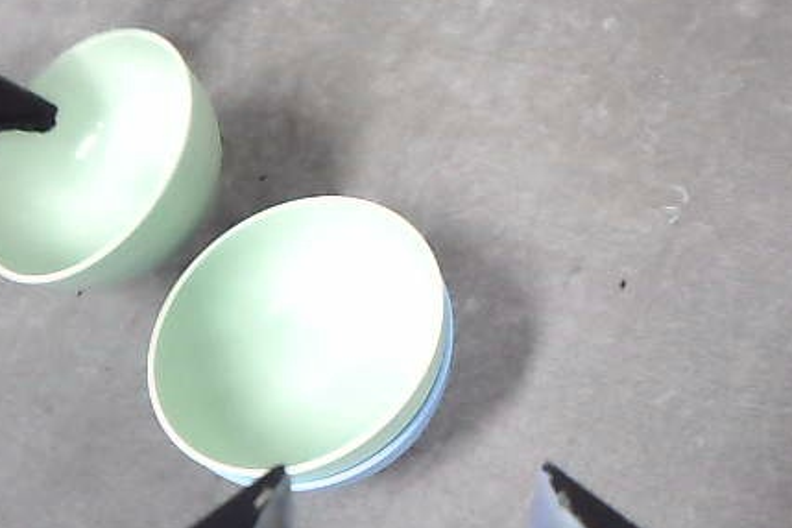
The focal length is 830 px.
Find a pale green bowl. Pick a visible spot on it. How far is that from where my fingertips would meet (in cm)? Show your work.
Where the fingertips would meet: pixel (414, 486), depth ≈ 13.4 cm
Pale green bowl: pixel (82, 204), depth ≈ 46.9 cm
Forward = object depth - fingertip depth = 46.9 - 13.4 = 33.5 cm
Right of the fingertips ≈ -18.7 cm
Down from the fingertips ≈ -9.4 cm
Straight-line distance = √(forward² + right² + down²) = √(33.5² + (-18.7)² + (-9.4)²) = 39.5 cm
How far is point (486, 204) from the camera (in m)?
0.445
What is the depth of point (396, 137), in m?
0.478
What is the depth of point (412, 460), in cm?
39.5
